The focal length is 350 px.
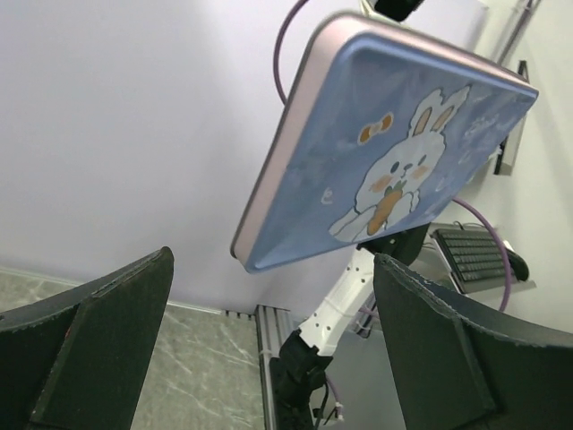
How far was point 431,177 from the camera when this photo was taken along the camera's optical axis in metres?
0.21

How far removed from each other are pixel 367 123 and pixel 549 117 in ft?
3.25

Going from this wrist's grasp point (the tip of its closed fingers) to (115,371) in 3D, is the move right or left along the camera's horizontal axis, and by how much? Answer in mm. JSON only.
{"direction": "left", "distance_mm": 44}

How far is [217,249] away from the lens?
0.86 metres

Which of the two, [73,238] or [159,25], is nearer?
[159,25]

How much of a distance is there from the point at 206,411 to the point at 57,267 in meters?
0.51

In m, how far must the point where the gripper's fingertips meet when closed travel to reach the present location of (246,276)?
0.77

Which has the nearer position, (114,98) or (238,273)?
(114,98)

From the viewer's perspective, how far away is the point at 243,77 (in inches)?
28.29

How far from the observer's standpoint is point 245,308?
3.068 feet

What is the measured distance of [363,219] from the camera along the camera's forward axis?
0.20m

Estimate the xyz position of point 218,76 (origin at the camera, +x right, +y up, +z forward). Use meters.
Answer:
(-0.137, 0.286, 0.711)

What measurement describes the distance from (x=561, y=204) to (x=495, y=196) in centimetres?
19.0

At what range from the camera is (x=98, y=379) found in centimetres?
9.2

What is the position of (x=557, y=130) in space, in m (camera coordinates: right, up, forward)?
(0.692, 0.221, 0.881)

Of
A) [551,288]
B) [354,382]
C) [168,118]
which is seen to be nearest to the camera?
[168,118]

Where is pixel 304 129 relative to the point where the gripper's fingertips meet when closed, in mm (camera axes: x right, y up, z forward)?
(13, 49, -25)

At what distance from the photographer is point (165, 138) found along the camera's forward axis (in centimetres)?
74.4

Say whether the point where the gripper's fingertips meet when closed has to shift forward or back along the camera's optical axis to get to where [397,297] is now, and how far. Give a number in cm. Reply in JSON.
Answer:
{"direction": "back", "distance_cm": 3.4}

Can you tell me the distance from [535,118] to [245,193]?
748 mm

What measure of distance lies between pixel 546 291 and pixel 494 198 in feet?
1.16

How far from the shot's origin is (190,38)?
2.223 feet

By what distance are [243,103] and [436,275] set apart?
0.68 meters

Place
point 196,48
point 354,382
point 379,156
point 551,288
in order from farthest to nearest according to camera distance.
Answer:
1. point 551,288
2. point 354,382
3. point 196,48
4. point 379,156

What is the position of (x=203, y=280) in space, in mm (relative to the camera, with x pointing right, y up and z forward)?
(-207, -161, 887)

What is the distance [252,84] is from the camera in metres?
0.73
